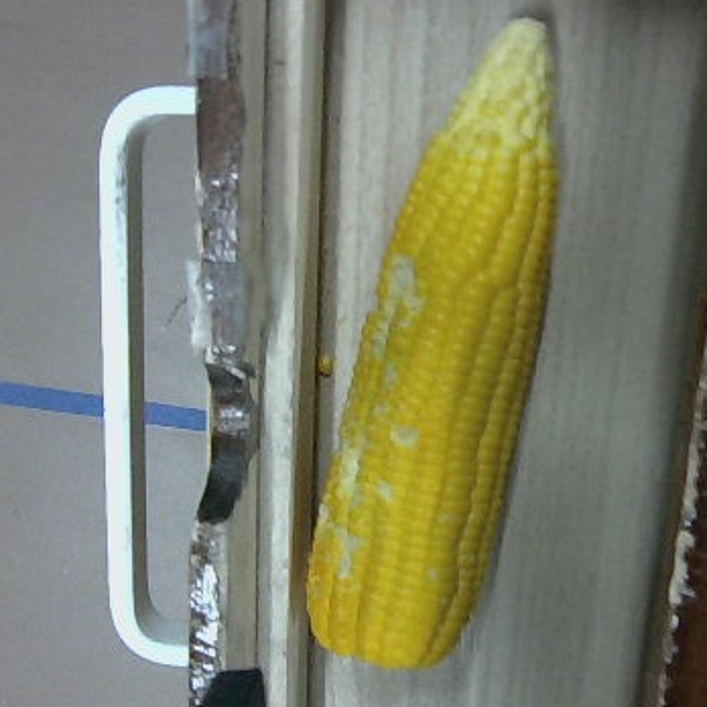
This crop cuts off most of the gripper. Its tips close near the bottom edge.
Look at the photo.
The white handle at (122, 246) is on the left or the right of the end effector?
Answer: Pretty sure it's left.
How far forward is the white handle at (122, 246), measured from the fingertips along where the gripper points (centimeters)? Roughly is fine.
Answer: 12 centimeters ahead.
